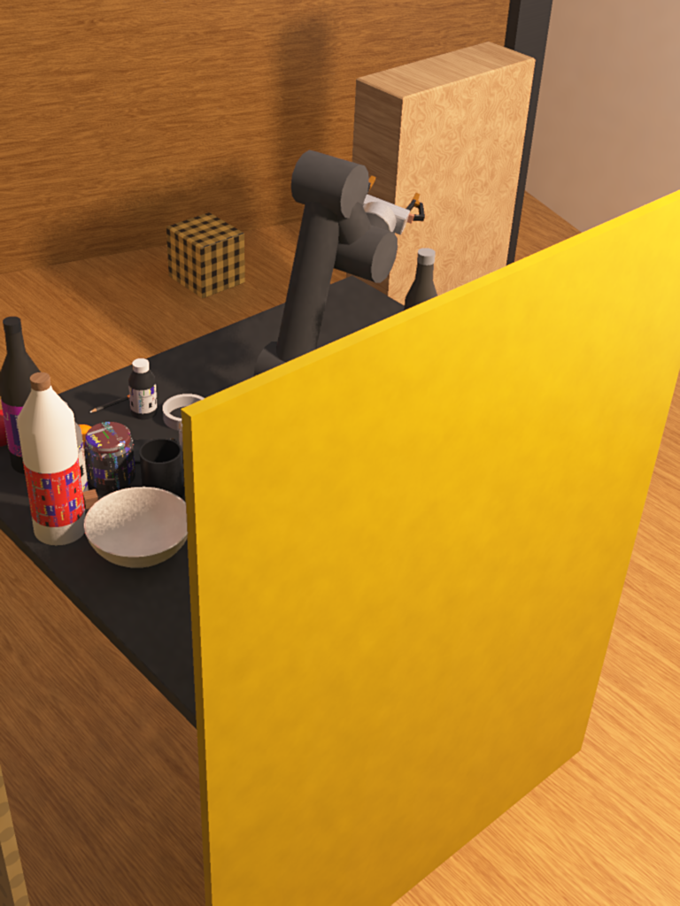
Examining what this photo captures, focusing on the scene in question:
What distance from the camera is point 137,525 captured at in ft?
6.653

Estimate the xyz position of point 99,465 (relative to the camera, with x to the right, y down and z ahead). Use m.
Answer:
(-0.422, 0.023, 2.070)

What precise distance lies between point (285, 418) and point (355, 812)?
0.985 m

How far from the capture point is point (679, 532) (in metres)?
3.495

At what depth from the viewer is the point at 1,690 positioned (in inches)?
114.54

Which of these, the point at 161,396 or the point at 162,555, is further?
the point at 161,396

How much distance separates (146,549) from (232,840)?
0.493 metres

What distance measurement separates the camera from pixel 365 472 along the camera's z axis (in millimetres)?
1638

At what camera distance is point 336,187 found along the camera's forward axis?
205.0 cm

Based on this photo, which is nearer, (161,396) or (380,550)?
(380,550)

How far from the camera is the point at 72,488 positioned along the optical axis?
1940 mm

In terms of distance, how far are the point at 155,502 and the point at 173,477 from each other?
0.057 meters

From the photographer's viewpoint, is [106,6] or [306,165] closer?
[306,165]

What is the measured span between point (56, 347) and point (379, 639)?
258.2 centimetres

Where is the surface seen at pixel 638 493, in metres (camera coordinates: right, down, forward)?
(0.589, 0.079, 2.323)

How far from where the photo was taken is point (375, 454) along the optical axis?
163.5 cm

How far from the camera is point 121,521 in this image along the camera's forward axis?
2022 mm
